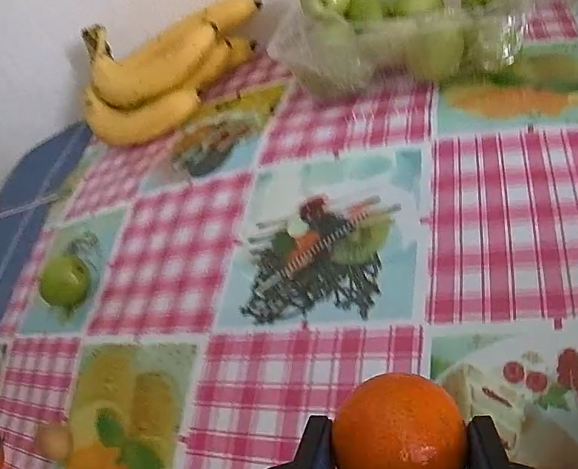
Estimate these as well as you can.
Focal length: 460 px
Of the surface at <128, 384> and the surface at <85, 204>, which sits deeper in the scene?
the surface at <85, 204>
What's the range from the camera to the surface at <249, 405>?
21.6 cm
Is it the case that the surface at <412, 234> lies farther from the camera than the surface at <165, 176>?
no
Give me the direct distance from the surface at <458, 287> to the surface at <165, 176>.
26.7 cm
For the log: distance between the surface at <128, 384> and the surface at <32, 467>?
11.8 cm
Which is nearest the camera out of the surface at <32, 467> and the surface at <458, 287>?
the surface at <458, 287>
